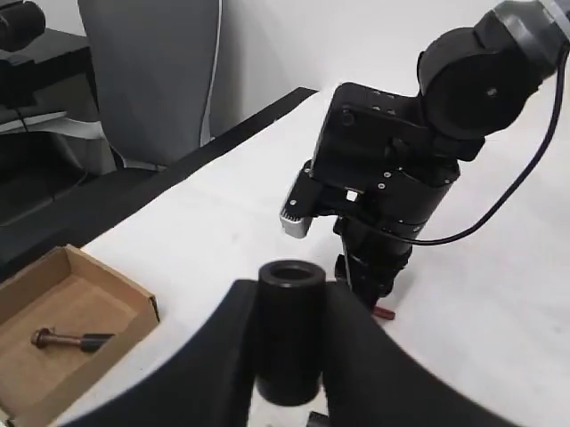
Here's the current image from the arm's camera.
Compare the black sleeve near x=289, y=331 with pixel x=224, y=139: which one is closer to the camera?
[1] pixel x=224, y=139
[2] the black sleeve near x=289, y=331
2

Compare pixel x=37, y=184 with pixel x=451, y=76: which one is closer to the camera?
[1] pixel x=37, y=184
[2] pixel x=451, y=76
2

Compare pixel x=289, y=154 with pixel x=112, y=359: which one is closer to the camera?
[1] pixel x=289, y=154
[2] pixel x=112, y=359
2

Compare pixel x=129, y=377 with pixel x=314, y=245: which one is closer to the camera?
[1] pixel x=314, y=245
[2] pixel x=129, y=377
2

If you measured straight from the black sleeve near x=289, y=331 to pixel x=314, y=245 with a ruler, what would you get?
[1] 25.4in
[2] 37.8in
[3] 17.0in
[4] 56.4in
3

